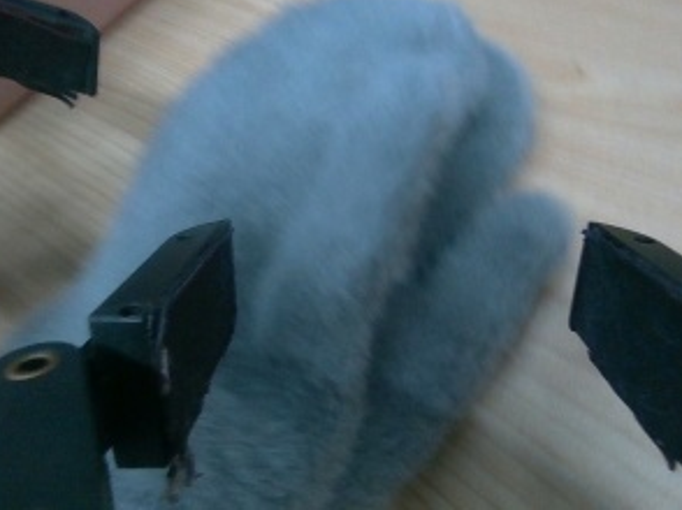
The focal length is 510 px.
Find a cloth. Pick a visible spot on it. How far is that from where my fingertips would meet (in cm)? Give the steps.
Where the fingertips would meet: pixel (394, 260), depth ≈ 11.2 cm
Cloth: pixel (342, 140), depth ≈ 12.3 cm
Ahead = object depth - fingertip depth = 12.3 - 11.2 = 1.1 cm
Right of the fingertips ≈ -1.2 cm
Down from the fingertips ≈ -2.9 cm
Total distance = √(ahead² + right² + down²) = √(1.1² + (-1.2)² + (-2.9)²) = 3.3 cm
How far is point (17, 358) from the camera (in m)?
0.064
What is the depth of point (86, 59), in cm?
15.2
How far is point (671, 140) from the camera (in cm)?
17.9
